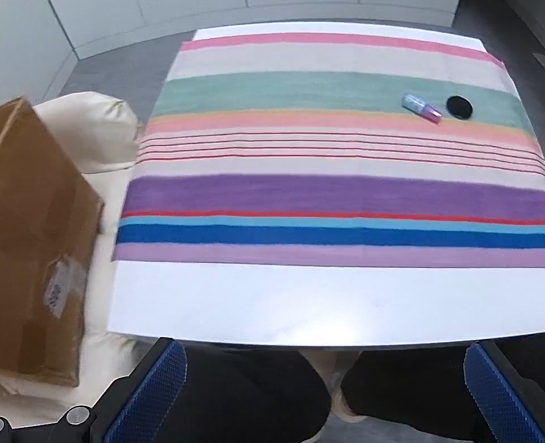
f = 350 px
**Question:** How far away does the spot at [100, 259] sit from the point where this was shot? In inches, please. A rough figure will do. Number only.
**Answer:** 18

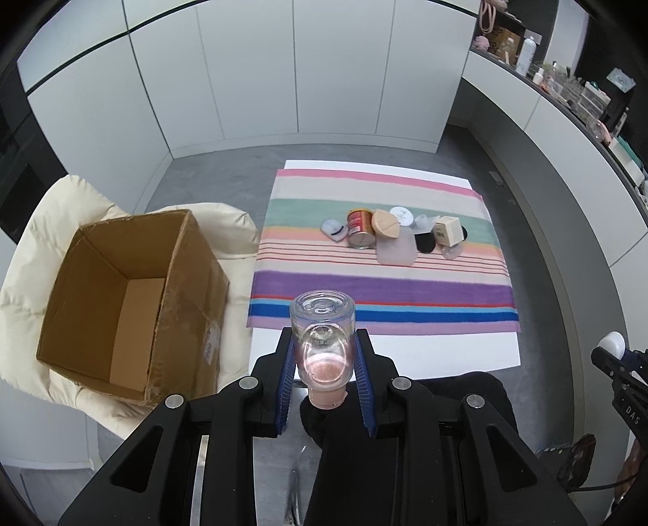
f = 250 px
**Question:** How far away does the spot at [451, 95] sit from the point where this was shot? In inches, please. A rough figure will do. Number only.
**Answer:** 41

